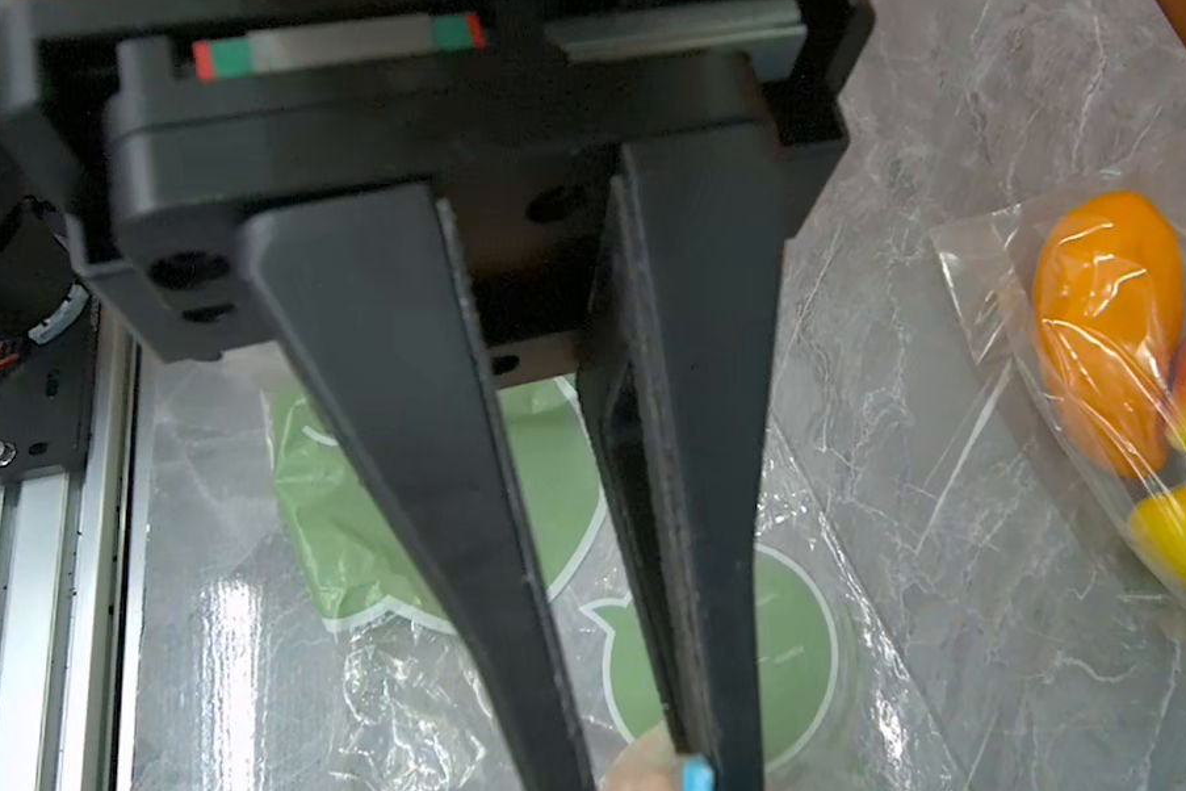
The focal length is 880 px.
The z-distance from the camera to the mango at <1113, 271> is 47.0 cm.
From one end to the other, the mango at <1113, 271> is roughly 14.7 cm.
